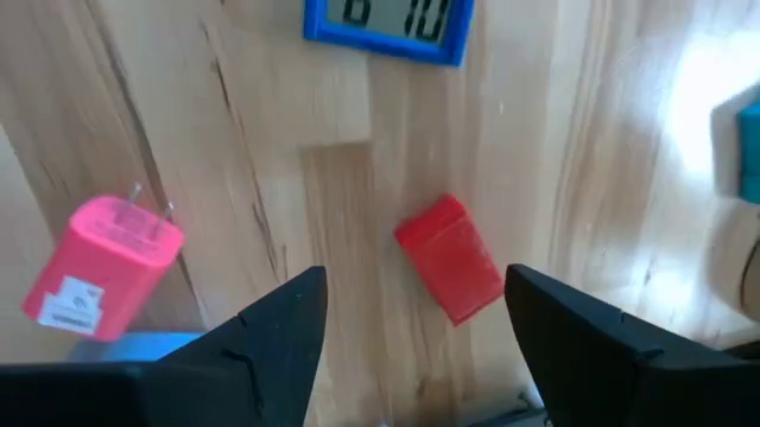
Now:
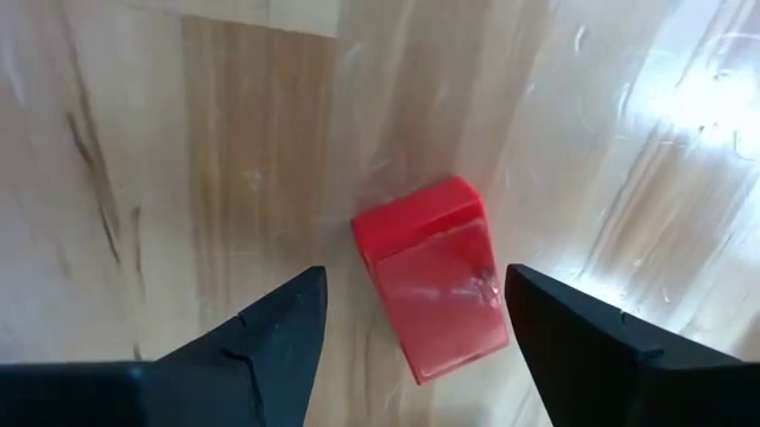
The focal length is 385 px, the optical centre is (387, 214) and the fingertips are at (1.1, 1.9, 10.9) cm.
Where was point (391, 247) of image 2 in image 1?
[418, 241]
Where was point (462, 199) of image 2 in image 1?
[453, 207]
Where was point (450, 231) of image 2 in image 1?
[450, 226]
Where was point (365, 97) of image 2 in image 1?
[390, 166]
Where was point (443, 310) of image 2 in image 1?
[457, 274]
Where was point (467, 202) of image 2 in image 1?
[456, 208]
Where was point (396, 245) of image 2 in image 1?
[422, 237]
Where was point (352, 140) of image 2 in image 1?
[387, 188]
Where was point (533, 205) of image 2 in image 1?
[503, 202]
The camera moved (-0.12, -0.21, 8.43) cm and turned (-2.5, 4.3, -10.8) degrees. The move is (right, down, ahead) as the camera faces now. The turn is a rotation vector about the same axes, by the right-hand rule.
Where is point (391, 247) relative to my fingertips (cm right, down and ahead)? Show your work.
Same point in image 1: (418, 241)
Lens distortion: small
Corrected for the turn = (418, 241) rotated by (2.5, -4.3, 10.8) degrees = (385, 227)
Shift in y = 227 - 247 = -20 px
Pixels from centre = 227 - 214 = 13 px
Depth = (focal length * move down - pixels from centre * move ahead) / shift = (385 * (-0.21) - 13 * 8.43) / (-20) = (-80.85 - 109.59) / (-20) = -190.44 / (-20) = 9.5 cm
Right of the camera = (x - centre x) * depth / focal length = (391 - 387) * 9.5 / 385 = 0.1 cm
Down from the camera = (y - centre y) * depth / focal length = (247 - 214) * 9.5 / 385 = 0.8 cm
From the fingertips = (right, down, depth) - fingertips = (0.1, 0.8, 9.5) - (1.1, 1.9, 10.9) = (-1.0, -1.1, -1.4) cm
Is that point where the fingertips would close? maybe
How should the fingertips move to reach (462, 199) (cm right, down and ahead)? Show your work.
Same point in image 1: (453, 207)
Lens distortion: small
Corrected for the turn = (453, 207) rotated by (2.5, -4.3, 10.8) degrees = (426, 200)
Shift in x = 426 - 462 = -36 px
Pixels from centre = 426 - 387 = 39 px
Depth = (focal length * move right - pixels from centre * move ahead) / shift = (385 * (-0.12) - 39 * 8.43) / (-36) = (-46.2 - 328.77) / (-36) = -374.97 / (-36) = 10.4 cm
Right of the camera = (x - centre x) * depth / focal length = (462 - 387) * 10.4 / 385 = 2.0 cm
Down from the camera = (y - centre y) * depth / focal length = (199 - 214) * 10.4 / 385 = -0.4 cm
From the fingertips = (right, down, depth) - fingertips = (2.0, -0.4, 10.4) - (1.1, 1.9, 10.9) = (0.9, -2.3, -0.5) cm
Is that point where the fingertips would close? no
